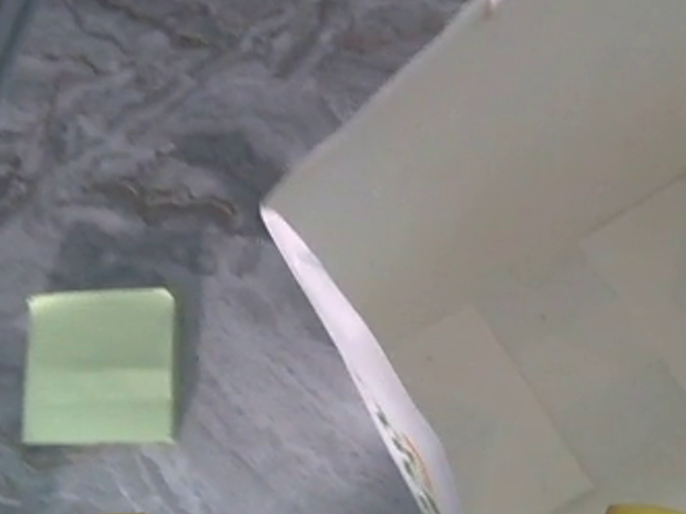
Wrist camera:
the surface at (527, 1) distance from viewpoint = 183 millimetres
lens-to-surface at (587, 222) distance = 412 millimetres
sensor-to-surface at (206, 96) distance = 465 millimetres
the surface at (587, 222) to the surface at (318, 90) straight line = 165 millimetres
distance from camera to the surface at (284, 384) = 416 millimetres
